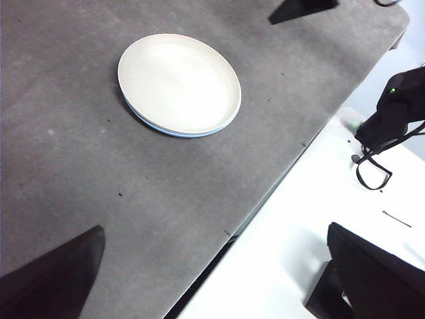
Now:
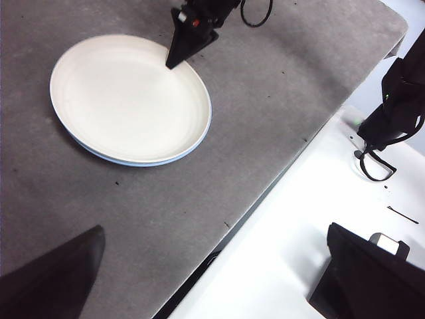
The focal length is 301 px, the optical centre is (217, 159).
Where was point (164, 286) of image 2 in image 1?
[168, 295]
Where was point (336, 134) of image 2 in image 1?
[335, 138]
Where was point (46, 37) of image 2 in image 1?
[44, 43]
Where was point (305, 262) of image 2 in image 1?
[302, 267]
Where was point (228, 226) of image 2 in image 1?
[228, 235]
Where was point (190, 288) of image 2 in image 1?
[192, 296]
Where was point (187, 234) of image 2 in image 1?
[189, 244]
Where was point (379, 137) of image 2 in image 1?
[376, 140]
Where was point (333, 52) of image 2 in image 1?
[333, 50]
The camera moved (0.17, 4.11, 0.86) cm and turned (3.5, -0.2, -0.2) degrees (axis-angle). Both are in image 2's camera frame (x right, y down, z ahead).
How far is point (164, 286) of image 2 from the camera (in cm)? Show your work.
In image 1: (168, 295)
Lens distortion: small
Corrected for the turn = (168, 295) rotated by (-3.5, 0.2, 0.2) degrees = (167, 318)
Parallax in y = 318 - 286 = 32 px
Pixels from centre = 318 - 159 = 159 px
Depth = (focal length · move down - pixels from centre · move ahead) / parallax = (301 · 4.11 - 159 · 0.86) / 32 = (1237.11 - 136.74) / 32 = 1100.37 / 32 = 34.4 cm
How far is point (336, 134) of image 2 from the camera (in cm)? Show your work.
In image 1: (335, 138)
Lens distortion: small
Corrected for the turn = (335, 138) rotated by (-3.5, 0.2, 0.2) degrees = (336, 157)
Parallax in y = 157 - 134 = 23 px
Pixels from centre = 157 - 159 = -2 px
Depth = (focal length · move down - pixels from centre · move ahead) / parallax = (301 · 4.11 - (-2) · 0.86) / 23 = (1237.11 - (-1.72)) / 23 = 1238.83 / 23 = 53.9 cm
